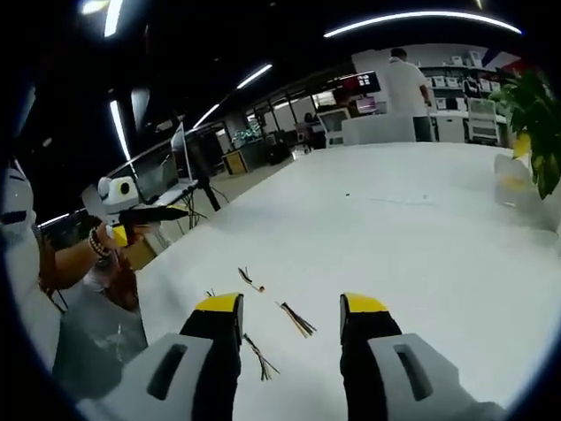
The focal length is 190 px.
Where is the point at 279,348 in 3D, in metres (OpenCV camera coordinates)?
(-0.003, 0.177, 0.192)

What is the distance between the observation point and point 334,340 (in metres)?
0.18

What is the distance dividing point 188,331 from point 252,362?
0.18 metres

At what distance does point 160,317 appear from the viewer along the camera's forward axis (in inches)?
11.59

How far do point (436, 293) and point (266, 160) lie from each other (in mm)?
5381

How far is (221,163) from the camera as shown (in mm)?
5723

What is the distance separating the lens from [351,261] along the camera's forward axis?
0.29 m

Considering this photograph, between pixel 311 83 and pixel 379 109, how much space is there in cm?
248.5

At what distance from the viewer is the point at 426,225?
27.1 centimetres

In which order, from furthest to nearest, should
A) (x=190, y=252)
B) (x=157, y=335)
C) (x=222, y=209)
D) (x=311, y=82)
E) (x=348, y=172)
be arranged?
1. (x=311, y=82)
2. (x=222, y=209)
3. (x=348, y=172)
4. (x=190, y=252)
5. (x=157, y=335)

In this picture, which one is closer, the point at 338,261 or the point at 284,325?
the point at 284,325

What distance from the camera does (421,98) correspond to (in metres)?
1.55

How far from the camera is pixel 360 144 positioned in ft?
3.26

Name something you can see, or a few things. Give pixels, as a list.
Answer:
- bead bracelet (96,244)

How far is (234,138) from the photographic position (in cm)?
554.6

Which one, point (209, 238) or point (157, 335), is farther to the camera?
point (209, 238)

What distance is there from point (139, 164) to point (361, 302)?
672.8 cm

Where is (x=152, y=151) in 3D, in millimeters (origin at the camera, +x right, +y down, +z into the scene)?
(-4189, -1934, 4861)
